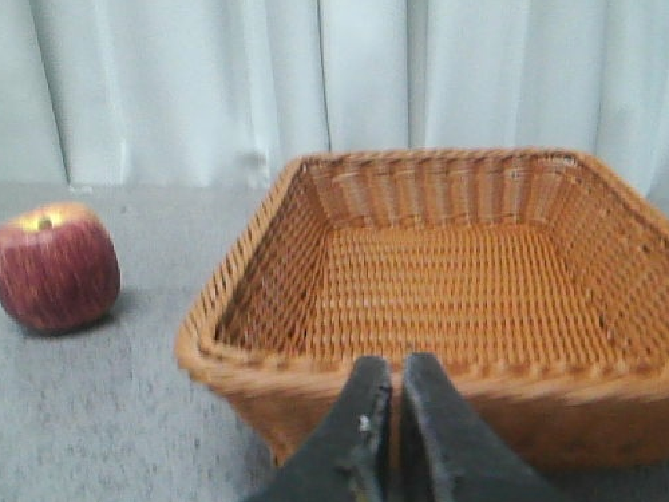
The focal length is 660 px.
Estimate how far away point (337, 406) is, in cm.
9.1
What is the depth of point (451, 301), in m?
0.409
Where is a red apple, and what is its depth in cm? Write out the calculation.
Pixel: (52, 259)
Endpoints: (34, 209), (74, 327)
Size in pixels = sqrt((74 - 34)^2 + (327 - 209)^2) = 125 px
True size ≈ 7.5 cm
Depth = focal length * true size / size in pixels = 660 * 7.5 / 125 = 39.6 cm
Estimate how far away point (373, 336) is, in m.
0.369
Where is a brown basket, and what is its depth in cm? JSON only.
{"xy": [594, 333], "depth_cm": 36.7}
